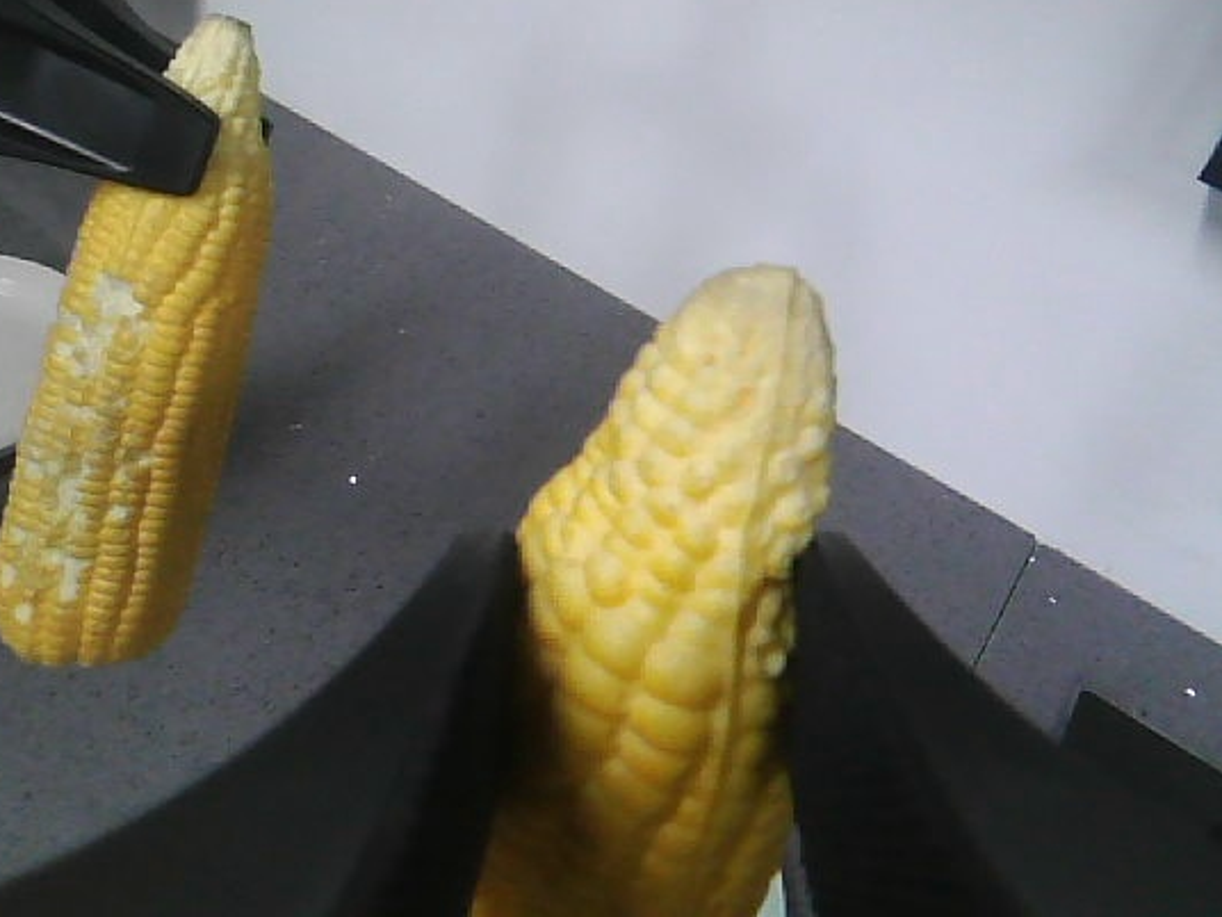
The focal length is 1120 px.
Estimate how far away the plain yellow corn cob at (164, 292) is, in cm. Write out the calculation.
True span ≈ 17.6 cm
Endpoints: (64, 662), (238, 24)
Apparent span = √((238 − 64)² + (662 − 24)²) = 661 px
Distance = focal length × true span ÷ apparent span = 1120 × 17.6 ÷ 661 = 29.8 cm
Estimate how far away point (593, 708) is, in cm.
8.2
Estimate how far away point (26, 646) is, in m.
0.304
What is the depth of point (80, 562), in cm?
30.0
